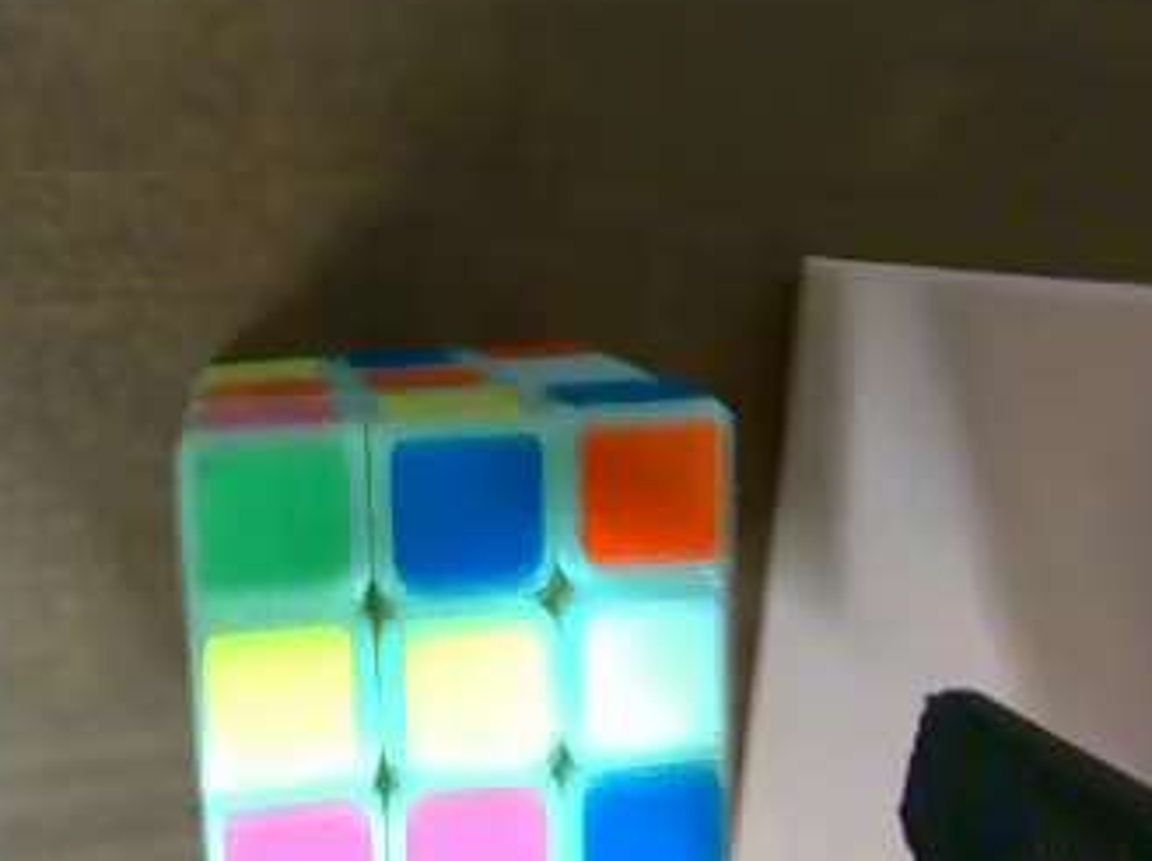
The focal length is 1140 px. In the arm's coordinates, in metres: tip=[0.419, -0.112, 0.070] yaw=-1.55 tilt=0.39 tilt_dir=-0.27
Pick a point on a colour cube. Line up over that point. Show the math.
Colour cube: pixel (456, 505)
Spot straight below the gripper: (378, 670)
Error right in the image: about 0.007 m
Error up in the image: about 0.017 m
Image right, in the arm's axes = (cos(yaw), sin(yaw)) = (cos(-1.55), sin(-1.55)) = (0.021, -1.000)
Image up, in the arm's axes = (-sin(yaw), cos(yaw)) = (1.000, 0.021)
Move = error right * image right + error up * image up = 0.007 * (0.021, -1.000) + 0.017 * (1.000, 0.021) = (0.017, -0.007) m
Goal = tip + move = (0.419, -0.112) + (0.017, -0.007) = (0.436, -0.119) m
Distance to move = sqrt(0.017^2 + (-0.007)^2) = 0.018 m
Already lined up (within 0.02 m)? 0.018 < 0.02, so yes
